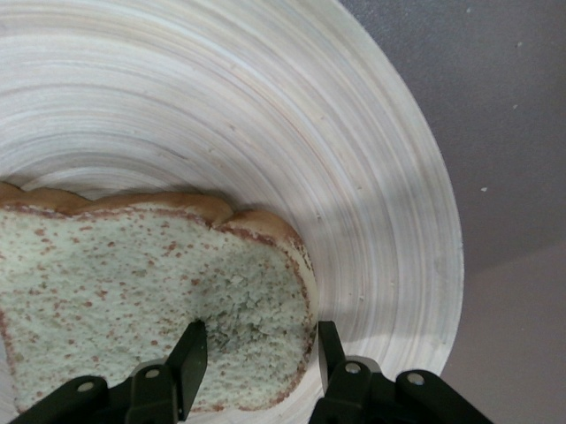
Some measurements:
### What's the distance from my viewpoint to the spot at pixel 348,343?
about 16.4cm

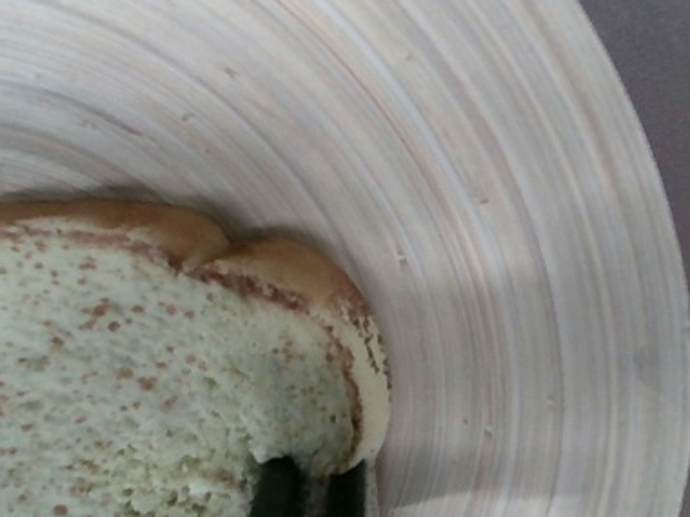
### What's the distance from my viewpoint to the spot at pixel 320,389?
about 14.2cm

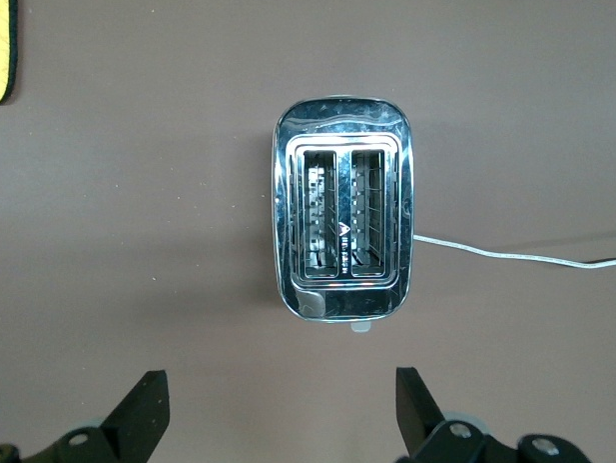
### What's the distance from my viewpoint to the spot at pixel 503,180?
about 60.0cm

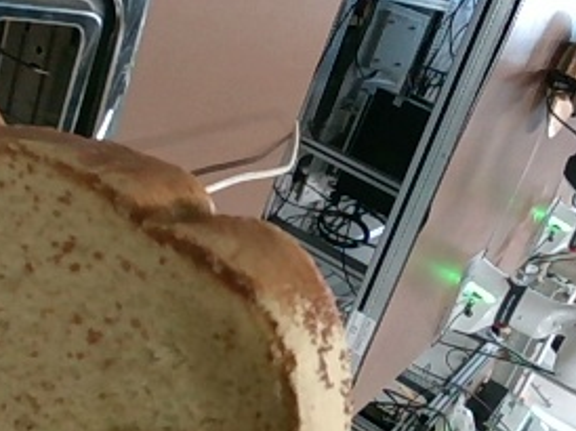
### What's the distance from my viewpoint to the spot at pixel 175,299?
about 15.0cm

